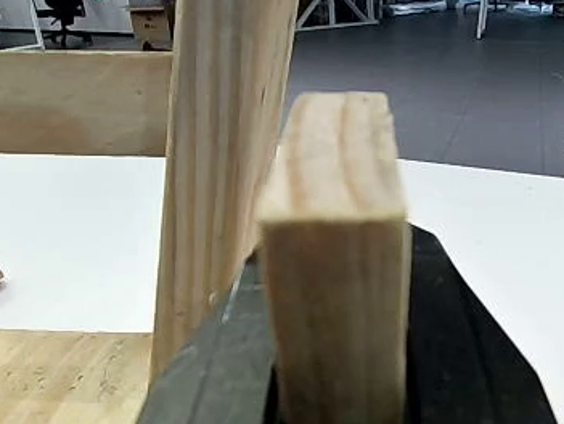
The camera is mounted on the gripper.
the depth at the spot at pixel <39, 132>?
1. 273 millimetres 2. 153 millimetres
=> 2
Quick one: depth of the spot at pixel <179, 119>?
1. 109 millimetres 2. 59 millimetres
=> 1
How much distance separates the camera from the upright leg at <230, 40>?
1. 99 millimetres 2. 51 millimetres
=> 1
